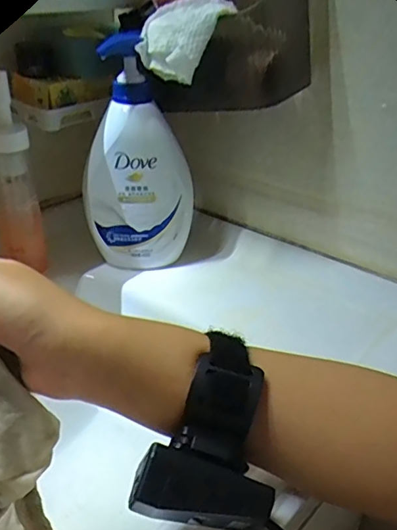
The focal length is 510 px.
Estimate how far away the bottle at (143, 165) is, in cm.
51.2
